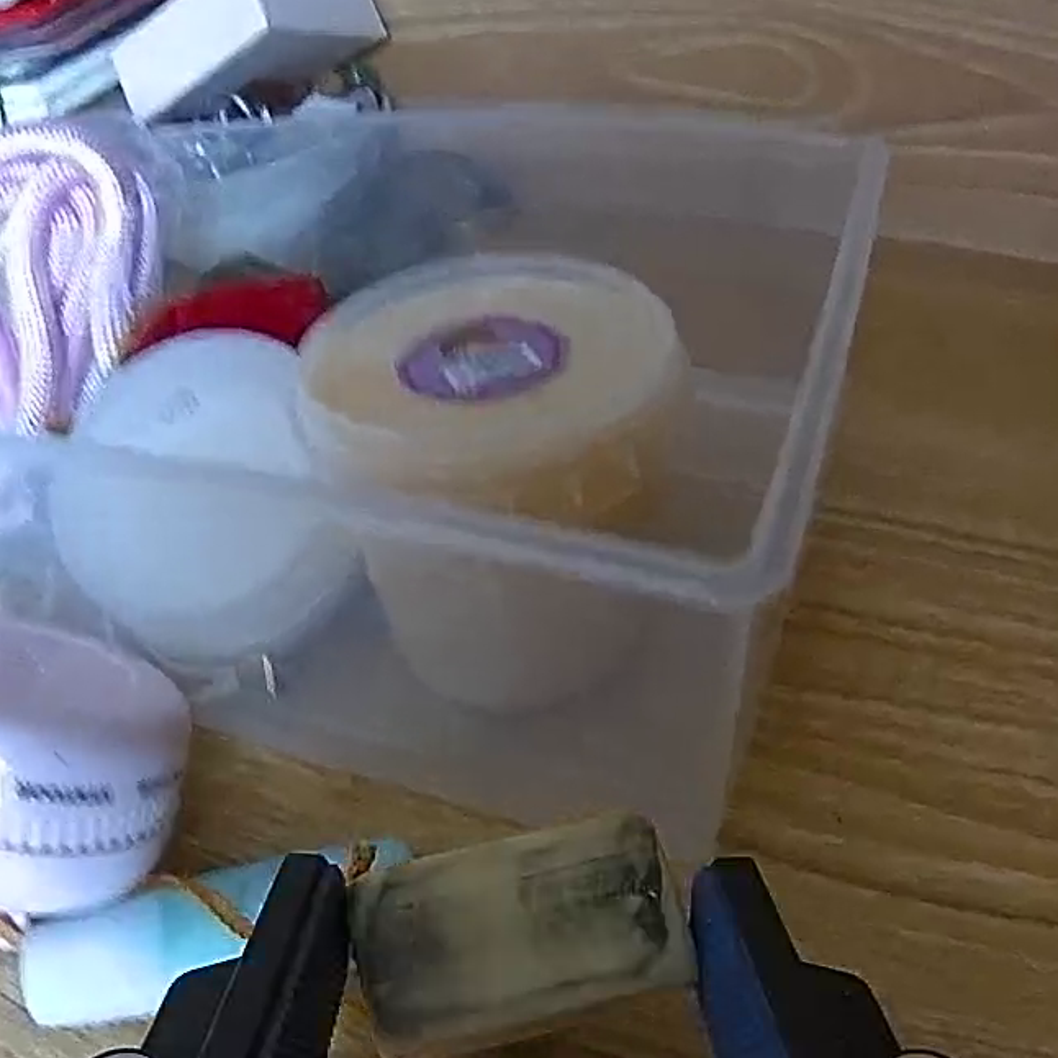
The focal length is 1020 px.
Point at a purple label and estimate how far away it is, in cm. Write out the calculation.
Location: (497, 370)
Opposite edges: (397, 379), (567, 340)
Apparent span = sqrt((567 - 397)**2 + (379 - 340)**2) = 174 px
Physical span ~ 3.0 cm
Depth = focal length * physical span / apparent span = 1020 * 3.0 / 174 = 17.6 cm
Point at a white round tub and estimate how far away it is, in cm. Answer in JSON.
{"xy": [202, 469], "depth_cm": 14.0}
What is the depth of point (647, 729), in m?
0.146
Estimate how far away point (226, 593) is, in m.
0.161
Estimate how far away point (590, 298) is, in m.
0.176
